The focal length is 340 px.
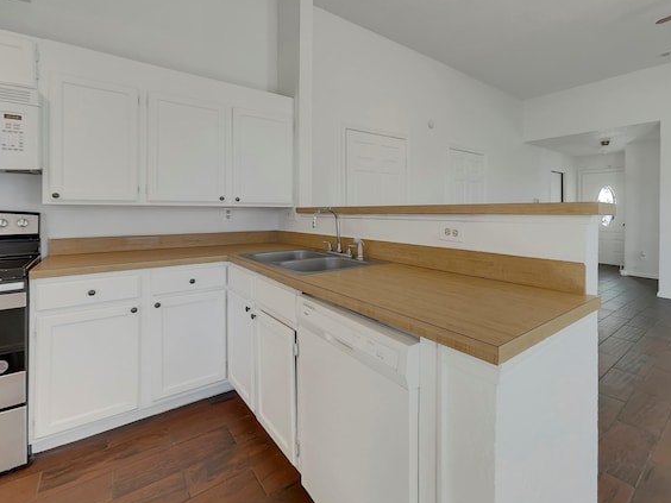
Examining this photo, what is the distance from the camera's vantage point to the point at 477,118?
16.7ft

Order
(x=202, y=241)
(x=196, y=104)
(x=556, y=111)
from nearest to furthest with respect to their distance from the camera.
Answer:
(x=196, y=104), (x=202, y=241), (x=556, y=111)

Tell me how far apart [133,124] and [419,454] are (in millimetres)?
2292

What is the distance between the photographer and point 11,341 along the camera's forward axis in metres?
1.59

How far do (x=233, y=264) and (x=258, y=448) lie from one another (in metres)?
0.99

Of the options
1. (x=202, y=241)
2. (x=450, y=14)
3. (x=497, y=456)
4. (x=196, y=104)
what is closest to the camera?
(x=497, y=456)

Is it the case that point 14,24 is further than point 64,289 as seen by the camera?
Yes

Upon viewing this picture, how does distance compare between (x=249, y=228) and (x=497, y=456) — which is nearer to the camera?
(x=497, y=456)

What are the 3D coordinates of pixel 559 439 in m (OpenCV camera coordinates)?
(0.62, 0.52, 0.95)

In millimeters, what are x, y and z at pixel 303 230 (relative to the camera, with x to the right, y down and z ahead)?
(-244, -171, 2663)

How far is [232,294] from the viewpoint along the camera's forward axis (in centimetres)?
208

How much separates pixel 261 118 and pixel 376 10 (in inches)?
73.0

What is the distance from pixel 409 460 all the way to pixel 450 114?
4.75 metres

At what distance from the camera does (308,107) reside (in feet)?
9.12

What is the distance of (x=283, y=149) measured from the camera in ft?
8.85

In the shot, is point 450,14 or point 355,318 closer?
point 355,318

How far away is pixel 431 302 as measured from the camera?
1.04 metres

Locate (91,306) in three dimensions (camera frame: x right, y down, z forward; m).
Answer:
(-1.24, 0.27, 1.76)

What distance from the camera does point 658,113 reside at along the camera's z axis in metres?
4.46

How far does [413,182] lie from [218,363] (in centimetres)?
310

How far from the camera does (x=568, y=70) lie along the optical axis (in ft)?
15.3

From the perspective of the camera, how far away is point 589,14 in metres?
3.40

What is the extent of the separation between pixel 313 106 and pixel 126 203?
196 centimetres
